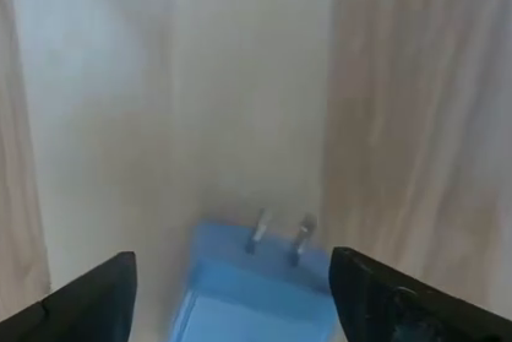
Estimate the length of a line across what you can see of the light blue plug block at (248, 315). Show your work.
Actual size ≈ 4.3 cm
Edge pixels: (183, 297), (328, 337)
Size in pixels = √((328 - 183)² + (337 - 297)²) = 150 px
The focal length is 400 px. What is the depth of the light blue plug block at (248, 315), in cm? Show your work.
Distance from the camera = focal length · actual size / size in pixels = 400 · 4.3 / 150 = 11.5 cm
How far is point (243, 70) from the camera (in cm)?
11.4
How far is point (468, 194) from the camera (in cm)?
12.5
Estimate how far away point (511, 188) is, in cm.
12.4
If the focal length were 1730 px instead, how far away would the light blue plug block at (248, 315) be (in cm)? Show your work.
Distance from the camera = focal length · actual size / size in pixels = 1730 · 4.3 / 150 = 49.6 cm
